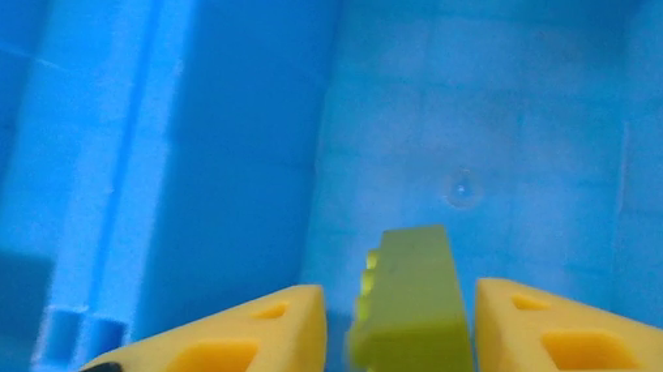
* **alignment offset from the tool axis to the yellow-green lego near x=411, y=323:** Right: 0.2 cm; down: 0.3 cm
* **the yellow-green lego near x=411, y=323 camera depth:** 9.4 cm
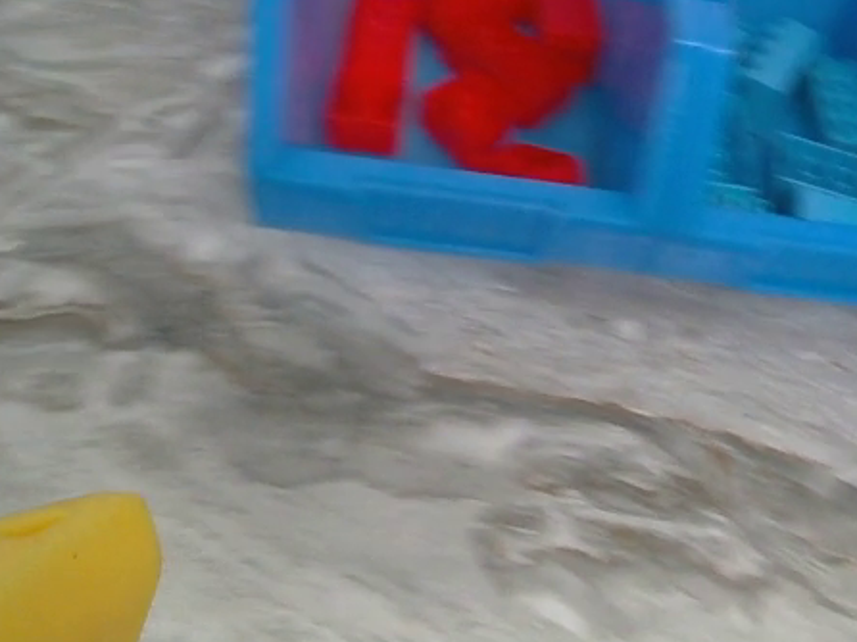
* **the red legos near x=471, y=60 camera depth:** 36.8 cm
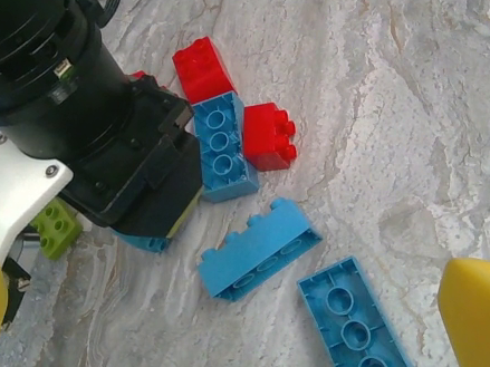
* **the upturned blue plate near x=354, y=321 camera depth:** 20.3 cm
